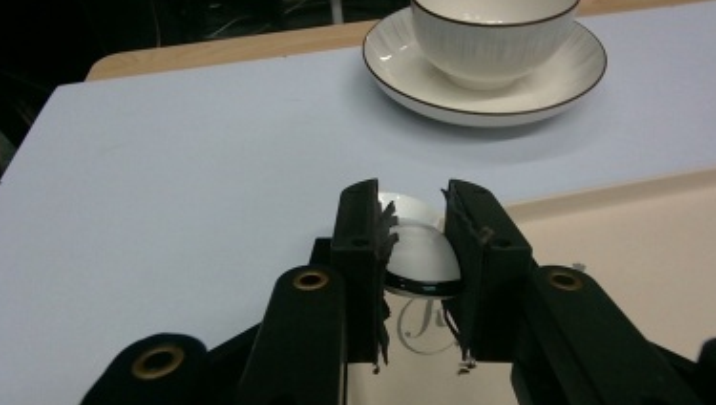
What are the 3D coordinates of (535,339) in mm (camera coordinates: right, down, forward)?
(32, 24, 72)

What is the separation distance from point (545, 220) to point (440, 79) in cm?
15.3

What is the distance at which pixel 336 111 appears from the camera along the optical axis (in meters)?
0.321

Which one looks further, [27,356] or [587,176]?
[587,176]

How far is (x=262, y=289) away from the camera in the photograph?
21.8 centimetres

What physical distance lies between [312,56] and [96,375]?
298 millimetres

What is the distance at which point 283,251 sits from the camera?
0.233m

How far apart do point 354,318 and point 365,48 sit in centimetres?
27.8

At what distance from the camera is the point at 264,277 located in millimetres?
222

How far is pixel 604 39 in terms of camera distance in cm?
37.3

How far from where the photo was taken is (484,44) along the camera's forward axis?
0.256 metres

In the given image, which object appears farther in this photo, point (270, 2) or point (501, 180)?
point (270, 2)

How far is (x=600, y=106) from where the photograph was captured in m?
0.306

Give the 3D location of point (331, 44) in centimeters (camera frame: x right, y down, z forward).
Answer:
(-2.8, -16.7, 44.0)

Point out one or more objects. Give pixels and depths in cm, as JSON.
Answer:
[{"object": "printed lettering", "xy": [424, 318], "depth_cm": 19.6}]

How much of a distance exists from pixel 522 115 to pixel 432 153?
6.2 cm

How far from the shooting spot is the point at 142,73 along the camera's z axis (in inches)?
16.53

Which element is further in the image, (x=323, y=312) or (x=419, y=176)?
(x=419, y=176)
